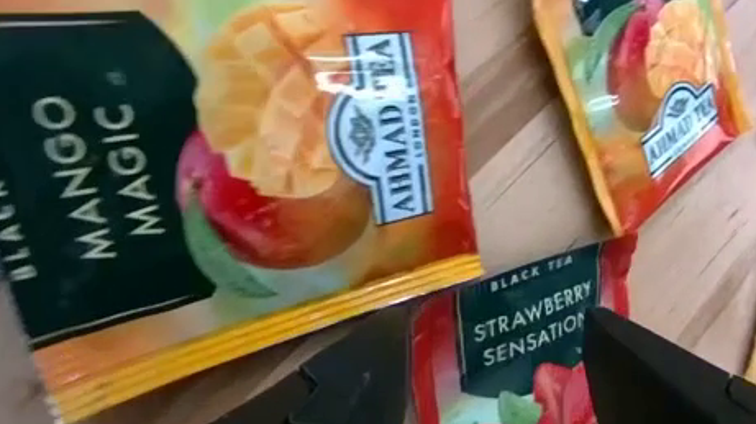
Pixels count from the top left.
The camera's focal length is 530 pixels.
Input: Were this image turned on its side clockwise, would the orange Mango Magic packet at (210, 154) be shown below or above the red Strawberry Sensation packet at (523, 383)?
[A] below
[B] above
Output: [B]
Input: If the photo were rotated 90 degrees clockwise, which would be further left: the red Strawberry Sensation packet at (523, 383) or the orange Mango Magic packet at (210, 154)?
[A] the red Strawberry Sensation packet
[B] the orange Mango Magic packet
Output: [A]
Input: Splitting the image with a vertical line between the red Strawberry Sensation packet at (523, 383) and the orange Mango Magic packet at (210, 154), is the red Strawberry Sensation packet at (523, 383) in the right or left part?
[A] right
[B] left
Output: [A]
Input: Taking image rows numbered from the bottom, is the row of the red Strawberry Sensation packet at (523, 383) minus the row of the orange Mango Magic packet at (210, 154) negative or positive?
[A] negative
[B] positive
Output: [A]
